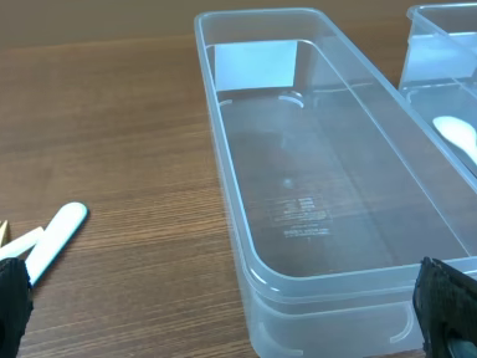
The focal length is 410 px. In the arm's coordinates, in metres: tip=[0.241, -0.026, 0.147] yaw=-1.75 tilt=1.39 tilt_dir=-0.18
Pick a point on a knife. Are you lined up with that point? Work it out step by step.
Knife: at (56, 239)
Going straight down, the gripper lands: below the image
Gap right in the image ≈ -0.123 m
Gap up in the image ≈ 0.135 m
Image right, in the arm's axes = (cos(yaw), sin(yaw)) = (cos(-1.75), sin(-1.75)) = (-0.178, -0.984)
Image up, in the arm's axes = (-sin(yaw), cos(yaw)) = (0.984, -0.178)
Move = gap right · image right + gap up · image up = -0.123 · (-0.178, -0.984) + 0.135 · (0.984, -0.178) = (0.155, 0.097) m
Goal = tip + move = (0.241, -0.026) + (0.155, 0.097) = (0.396, 0.071) m
Distance to move = √(0.155² + 0.097²) = 0.183 m
Lined up (within 0.02 m)? 0.183 ≥ 0.02, so no
